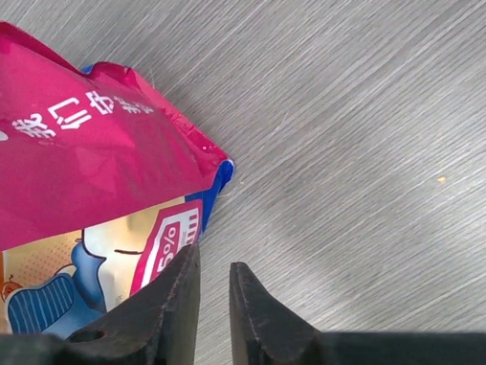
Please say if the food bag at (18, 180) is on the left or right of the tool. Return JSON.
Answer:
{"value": "left"}
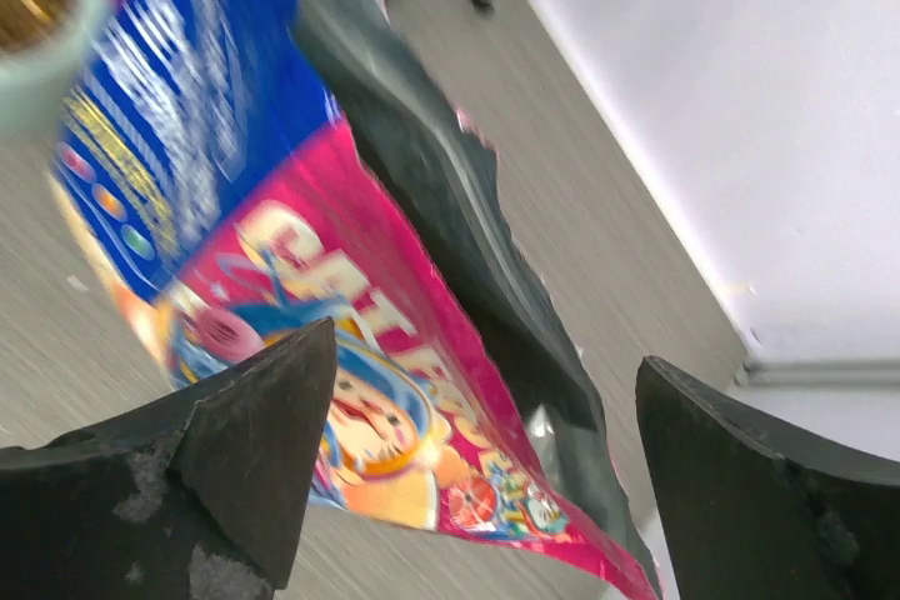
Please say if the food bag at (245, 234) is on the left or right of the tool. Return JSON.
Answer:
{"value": "left"}
